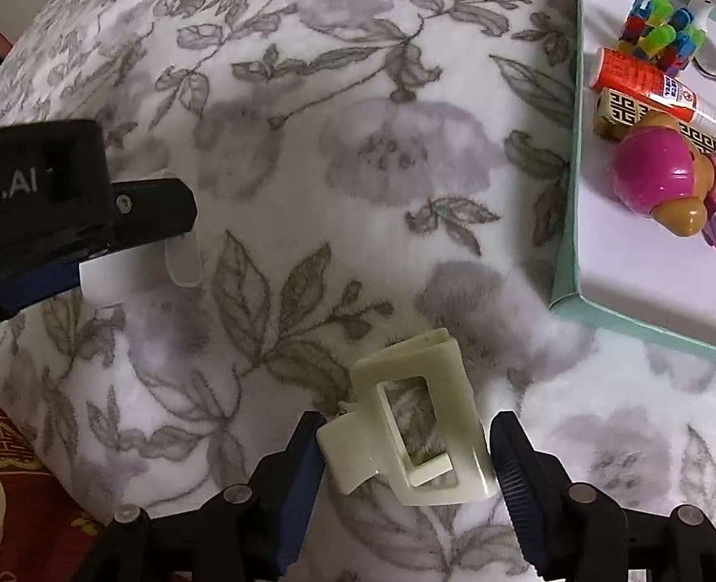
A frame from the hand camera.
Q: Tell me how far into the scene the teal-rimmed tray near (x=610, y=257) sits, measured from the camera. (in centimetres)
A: 12.6 cm.
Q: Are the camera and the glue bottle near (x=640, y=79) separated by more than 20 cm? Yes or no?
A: no
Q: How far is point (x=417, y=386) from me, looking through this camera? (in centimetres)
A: About 13.3 cm from the camera.
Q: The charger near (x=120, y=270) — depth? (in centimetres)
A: That's 11.1 cm.
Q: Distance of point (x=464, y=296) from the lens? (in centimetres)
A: About 13.6 cm.
